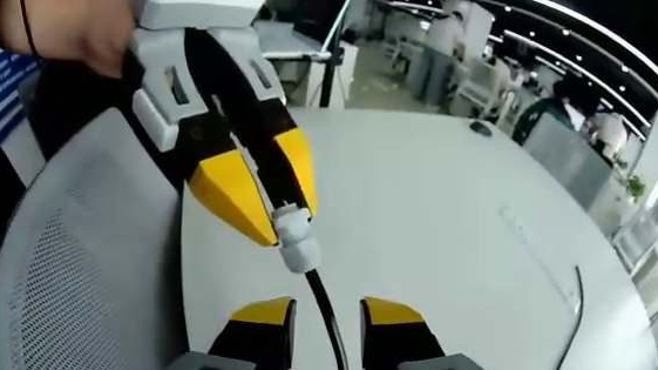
> Determine the length of the gland.
1.3in
> How wide is the gland, so I know how far to open the claw?
0.7in
> At what distance from the camera does the gland appear?
4.5in
